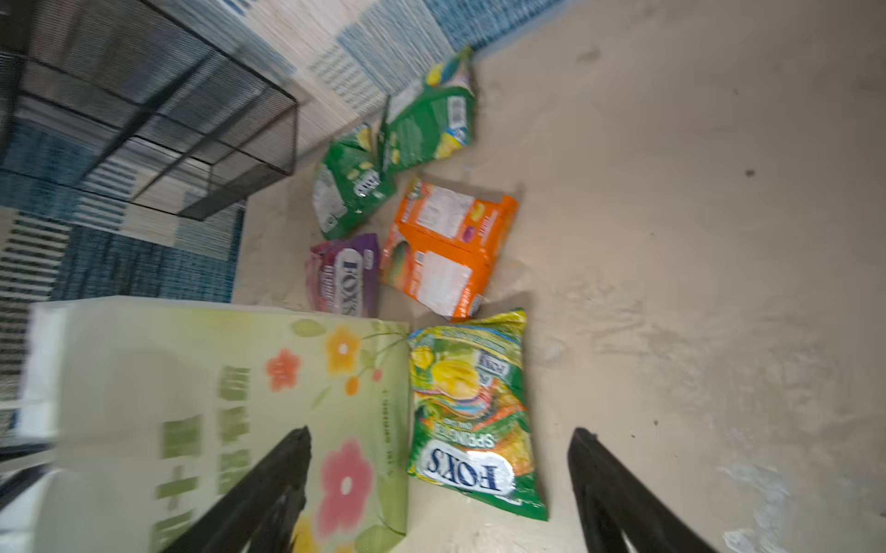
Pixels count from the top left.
Looking at the image, the green packet @ (472, 442) is positioned relative to the orange packet @ (450, 229) in this vertical direction: down.
In distance from the camera, the green packet @ (472, 442) compared with the purple packet @ (343, 261) is closer.
The move from the teal snack packet @ (429, 114) to the purple packet @ (343, 261) in camera left/right, up/down and forward/back is 0.111m to the left, 0.171m down and 0.013m forward.
